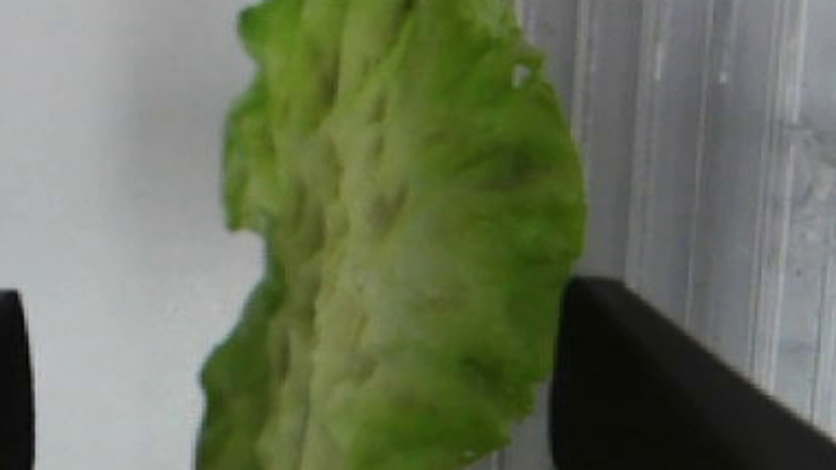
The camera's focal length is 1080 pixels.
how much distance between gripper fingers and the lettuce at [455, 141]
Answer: 3.2 cm
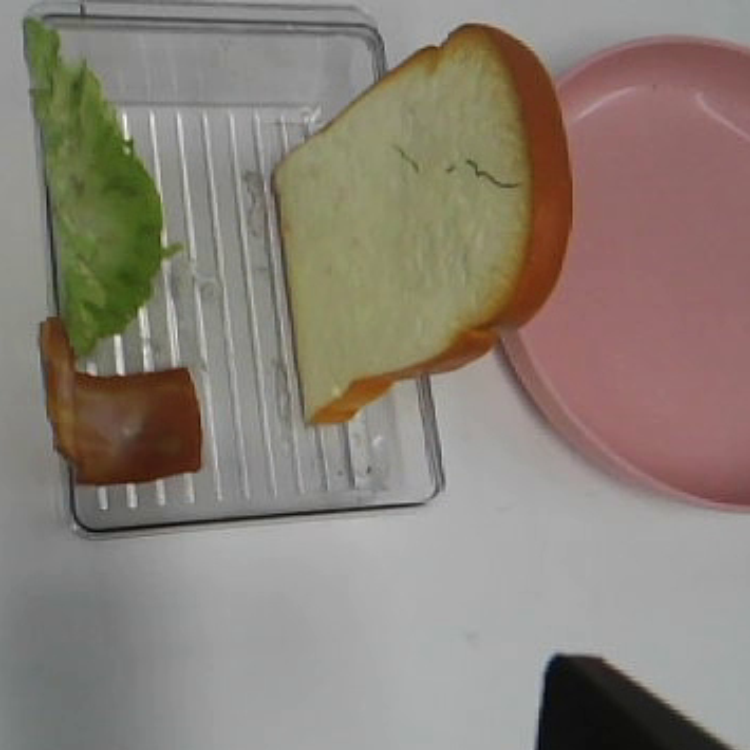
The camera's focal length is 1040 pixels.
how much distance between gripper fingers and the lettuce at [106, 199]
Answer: 31.2 cm
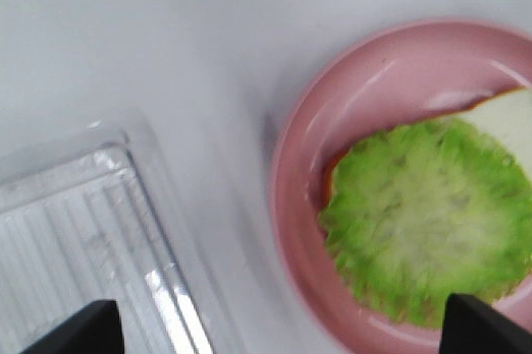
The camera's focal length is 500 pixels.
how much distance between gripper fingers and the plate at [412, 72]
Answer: 21.4 cm
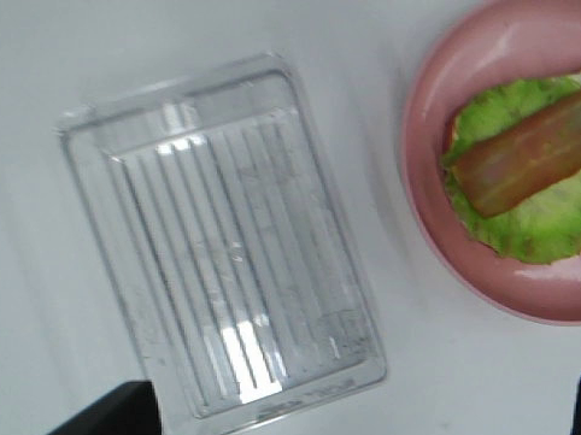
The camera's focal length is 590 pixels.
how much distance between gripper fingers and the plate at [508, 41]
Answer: 33.5 cm
